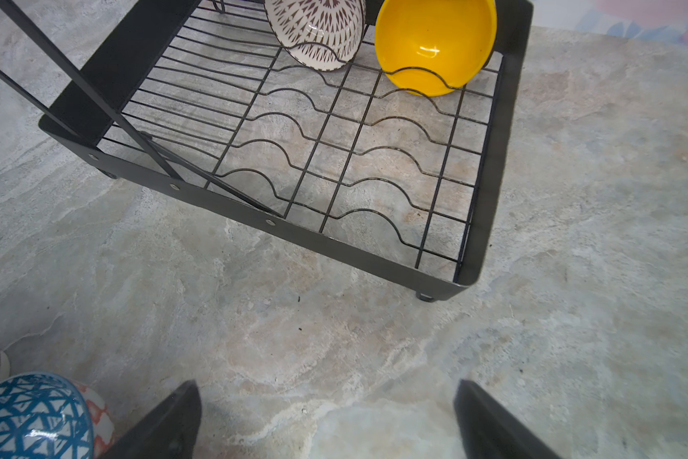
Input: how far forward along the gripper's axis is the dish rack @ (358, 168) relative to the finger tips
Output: 226 millimetres
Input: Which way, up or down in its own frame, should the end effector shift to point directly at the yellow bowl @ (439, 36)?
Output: up
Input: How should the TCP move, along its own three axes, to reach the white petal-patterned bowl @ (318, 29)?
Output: 7 millimetres left, 155 millimetres up, 334 millimetres forward
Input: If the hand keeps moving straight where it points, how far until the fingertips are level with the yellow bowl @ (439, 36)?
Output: 276 millimetres
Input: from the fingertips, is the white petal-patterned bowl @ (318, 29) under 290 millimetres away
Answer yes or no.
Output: no
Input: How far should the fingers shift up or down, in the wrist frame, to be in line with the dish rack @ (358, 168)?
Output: 24 millimetres up
